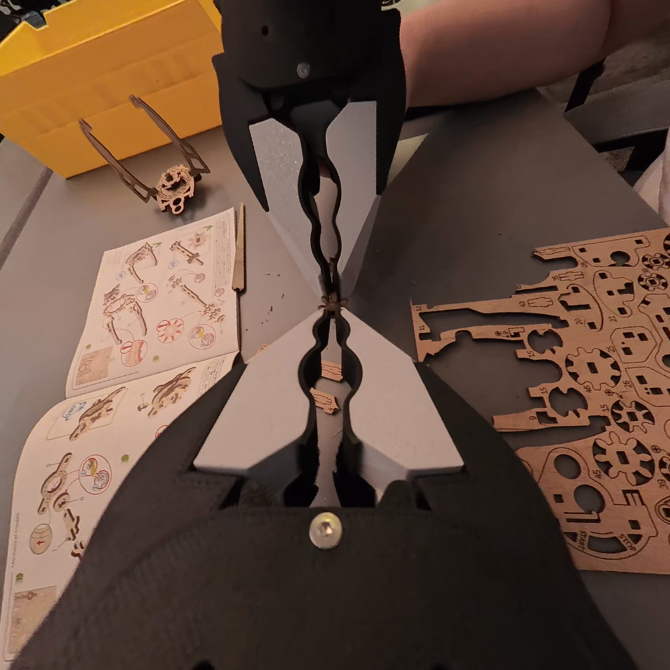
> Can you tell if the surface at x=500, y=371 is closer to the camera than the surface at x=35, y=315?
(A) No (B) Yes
(B)
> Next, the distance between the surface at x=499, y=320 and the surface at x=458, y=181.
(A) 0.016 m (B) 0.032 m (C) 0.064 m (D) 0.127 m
(D)
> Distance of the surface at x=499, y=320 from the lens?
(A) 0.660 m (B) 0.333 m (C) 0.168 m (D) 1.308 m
(C)
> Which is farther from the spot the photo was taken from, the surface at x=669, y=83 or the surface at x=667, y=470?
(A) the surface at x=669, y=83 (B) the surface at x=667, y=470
(A)
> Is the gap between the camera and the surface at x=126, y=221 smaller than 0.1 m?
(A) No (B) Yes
(A)
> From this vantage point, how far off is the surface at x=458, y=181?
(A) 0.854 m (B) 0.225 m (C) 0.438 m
(B)
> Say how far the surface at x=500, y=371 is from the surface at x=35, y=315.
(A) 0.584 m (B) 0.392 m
(B)
